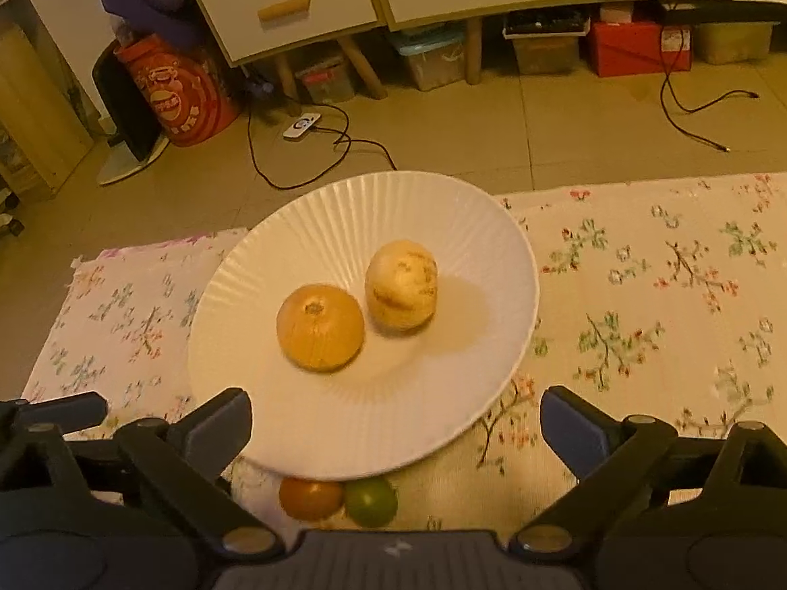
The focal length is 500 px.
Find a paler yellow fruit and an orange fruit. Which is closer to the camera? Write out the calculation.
Paler yellow fruit: pixel (402, 284), depth ≈ 27.1 cm
Orange fruit: pixel (309, 497), depth ≈ 23.4 cm
Compare the depths: 23.4 < 27.1
Closer to the camera: orange fruit
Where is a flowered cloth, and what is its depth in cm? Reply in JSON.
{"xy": [738, 305], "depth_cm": 24.4}
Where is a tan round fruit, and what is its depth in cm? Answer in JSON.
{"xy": [321, 327], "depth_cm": 27.5}
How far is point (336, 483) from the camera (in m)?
0.24
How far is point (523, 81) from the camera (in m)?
1.04
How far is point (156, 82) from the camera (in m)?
1.14
